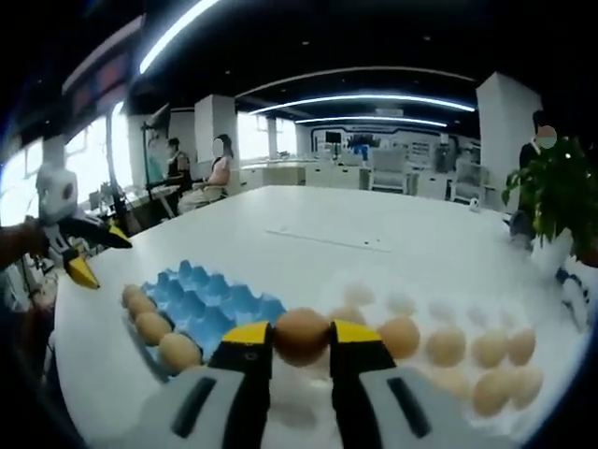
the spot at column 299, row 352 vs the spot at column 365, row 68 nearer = the spot at column 299, row 352
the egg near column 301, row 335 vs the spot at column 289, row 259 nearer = the egg near column 301, row 335
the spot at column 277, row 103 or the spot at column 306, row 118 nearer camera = the spot at column 277, row 103
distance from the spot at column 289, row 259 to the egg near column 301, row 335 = 25 centimetres
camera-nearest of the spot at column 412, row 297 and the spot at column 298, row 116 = the spot at column 412, row 297
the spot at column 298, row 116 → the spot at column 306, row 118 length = 27 centimetres
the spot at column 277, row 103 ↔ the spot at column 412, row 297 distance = 579 centimetres
